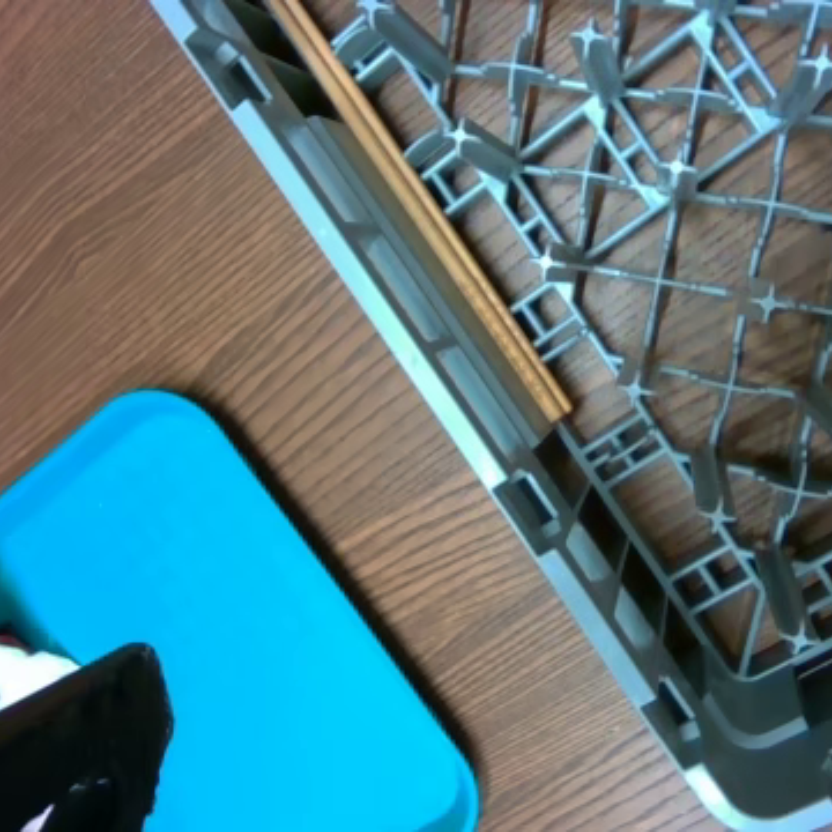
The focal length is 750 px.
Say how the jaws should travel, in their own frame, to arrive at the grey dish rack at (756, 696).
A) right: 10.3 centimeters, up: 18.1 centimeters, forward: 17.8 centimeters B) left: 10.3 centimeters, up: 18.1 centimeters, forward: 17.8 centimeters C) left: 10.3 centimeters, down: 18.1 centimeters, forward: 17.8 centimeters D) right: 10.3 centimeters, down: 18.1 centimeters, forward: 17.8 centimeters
D) right: 10.3 centimeters, down: 18.1 centimeters, forward: 17.8 centimeters
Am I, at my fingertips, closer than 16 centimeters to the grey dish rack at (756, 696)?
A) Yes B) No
B) No
